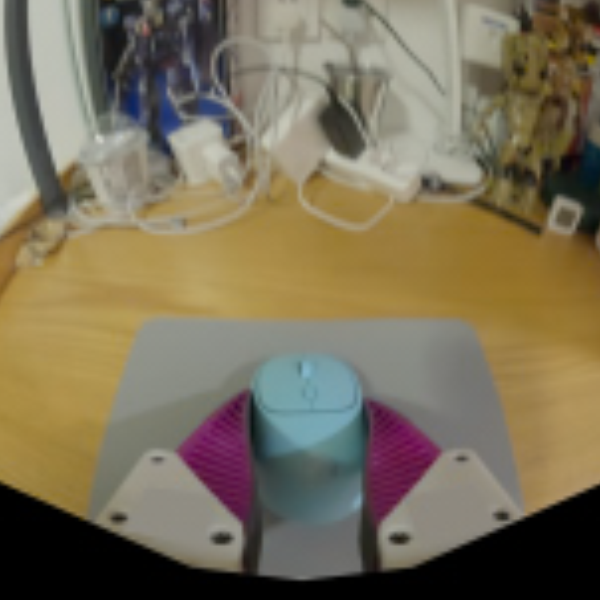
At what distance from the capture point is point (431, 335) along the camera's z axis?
0.821 feet

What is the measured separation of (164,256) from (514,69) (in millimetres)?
472

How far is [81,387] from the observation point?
21.7 cm

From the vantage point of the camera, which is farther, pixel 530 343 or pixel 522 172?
pixel 522 172

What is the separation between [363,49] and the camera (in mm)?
391

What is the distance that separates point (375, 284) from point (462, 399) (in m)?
0.122

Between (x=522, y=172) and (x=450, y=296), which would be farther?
(x=522, y=172)

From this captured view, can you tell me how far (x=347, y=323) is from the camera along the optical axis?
0.852ft

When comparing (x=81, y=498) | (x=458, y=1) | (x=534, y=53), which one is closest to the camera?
(x=81, y=498)

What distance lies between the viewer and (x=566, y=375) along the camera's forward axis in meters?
0.214

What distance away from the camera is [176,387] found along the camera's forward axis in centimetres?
22.3

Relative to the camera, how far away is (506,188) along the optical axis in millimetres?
366

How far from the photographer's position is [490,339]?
24.5 centimetres

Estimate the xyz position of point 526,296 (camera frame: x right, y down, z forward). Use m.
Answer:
(0.211, 0.001, 0.276)

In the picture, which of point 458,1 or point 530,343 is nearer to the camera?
point 530,343

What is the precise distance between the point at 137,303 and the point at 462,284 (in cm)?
28.6

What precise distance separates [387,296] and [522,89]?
341 mm

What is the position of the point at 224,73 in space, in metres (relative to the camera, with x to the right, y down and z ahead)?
(-0.098, -0.286, 0.368)

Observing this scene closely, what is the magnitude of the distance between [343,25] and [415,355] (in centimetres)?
43.0

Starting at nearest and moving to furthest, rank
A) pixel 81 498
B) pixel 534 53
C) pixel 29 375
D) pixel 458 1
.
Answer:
1. pixel 81 498
2. pixel 29 375
3. pixel 534 53
4. pixel 458 1

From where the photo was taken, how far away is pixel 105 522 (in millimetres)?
64

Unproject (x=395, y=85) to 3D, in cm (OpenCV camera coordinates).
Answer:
(14.3, -31.4, 43.0)

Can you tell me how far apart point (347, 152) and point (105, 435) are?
0.370 metres
